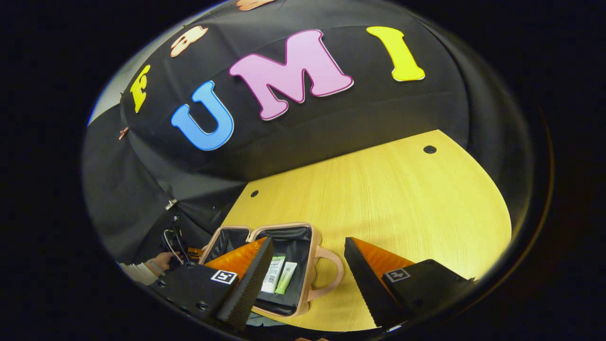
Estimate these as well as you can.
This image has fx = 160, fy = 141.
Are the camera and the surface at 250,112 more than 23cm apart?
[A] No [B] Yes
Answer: [B]
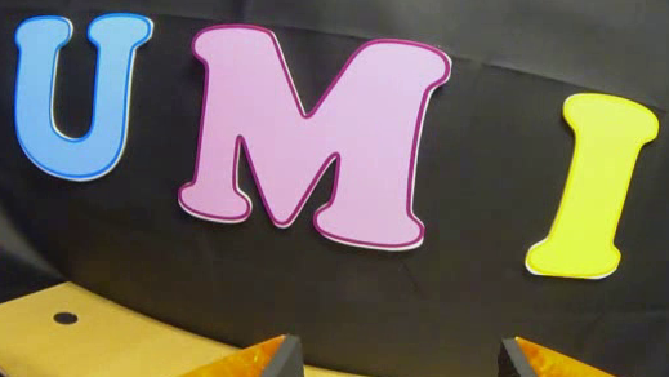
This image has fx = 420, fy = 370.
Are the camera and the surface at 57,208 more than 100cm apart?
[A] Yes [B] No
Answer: [B]
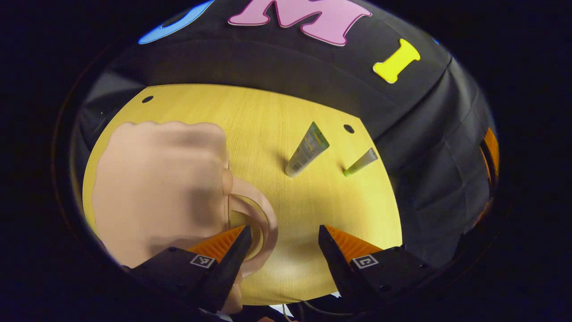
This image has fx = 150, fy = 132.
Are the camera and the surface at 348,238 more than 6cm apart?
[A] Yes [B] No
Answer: [A]
